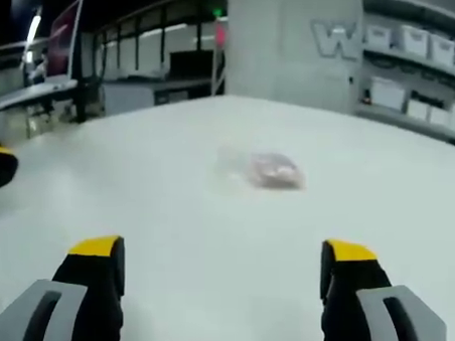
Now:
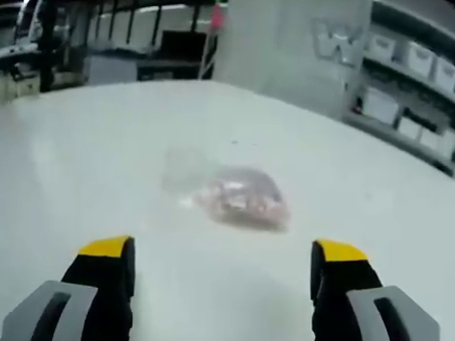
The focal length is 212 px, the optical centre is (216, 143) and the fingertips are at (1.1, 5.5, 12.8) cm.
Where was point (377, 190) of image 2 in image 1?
[391, 172]
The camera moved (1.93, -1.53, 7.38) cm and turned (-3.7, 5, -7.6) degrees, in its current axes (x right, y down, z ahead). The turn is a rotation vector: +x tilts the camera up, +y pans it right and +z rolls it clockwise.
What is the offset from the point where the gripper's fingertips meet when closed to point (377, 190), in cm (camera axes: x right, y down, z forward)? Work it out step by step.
Same point in image 1: (391, 172)
Lens distortion: too large to triangulate
Estimated depth ≈ 24.9 cm
Right of the camera ≈ 24.7 cm
Down from the camera ≈ 7.2 cm
Offset = (right, down, depth) - fingertips = (24.7, 7.2, 24.9) - (1.1, 5.5, 12.8) = (23.6, 1.7, 12.1) cm
Is that point where the fingertips would close? no
